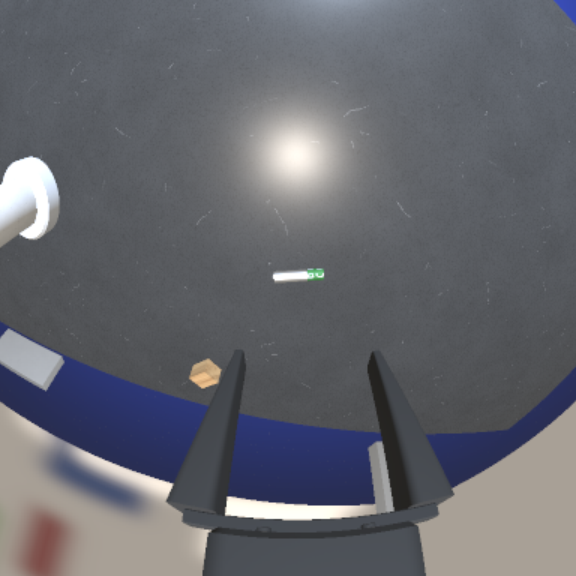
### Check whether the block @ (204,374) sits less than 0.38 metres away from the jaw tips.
Yes.

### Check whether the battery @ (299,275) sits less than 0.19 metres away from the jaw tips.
Yes.

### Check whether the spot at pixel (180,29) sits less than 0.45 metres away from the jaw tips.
Yes.

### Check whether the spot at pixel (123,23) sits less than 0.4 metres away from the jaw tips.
Yes.

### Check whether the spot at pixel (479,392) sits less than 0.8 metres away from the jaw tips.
Yes.

